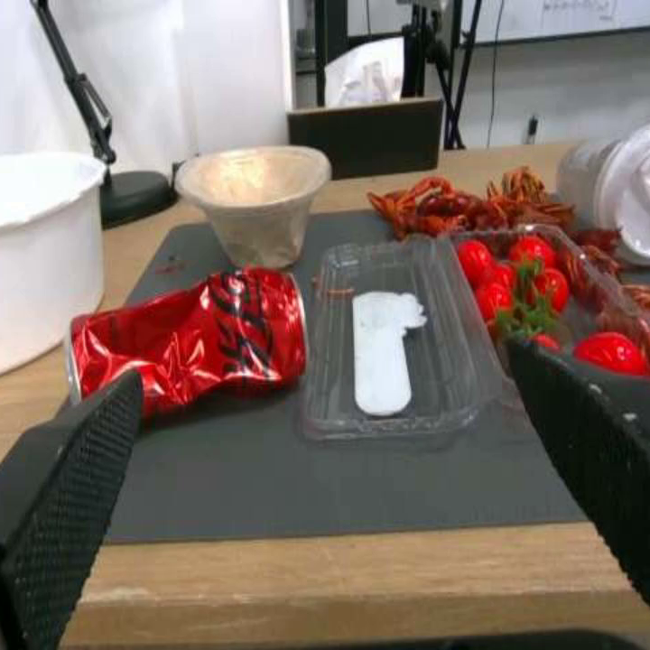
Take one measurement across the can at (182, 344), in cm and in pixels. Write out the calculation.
True size ≈ 13.4 cm
Endpoints: (69, 371), (303, 317)
Size in the image = √((303 - 69)² + (371 - 317)²) = 240 px
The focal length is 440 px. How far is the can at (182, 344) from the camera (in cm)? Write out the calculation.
Distance = focal length × true size / size in the image = 440 × 13.4 / 240 = 24.6 cm
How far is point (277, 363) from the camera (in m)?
0.266
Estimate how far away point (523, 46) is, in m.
2.478
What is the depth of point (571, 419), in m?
0.092
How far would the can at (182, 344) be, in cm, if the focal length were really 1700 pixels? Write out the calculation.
Distance = focal length × true size / size in the image = 1700 × 13.4 / 240 = 94.9 cm
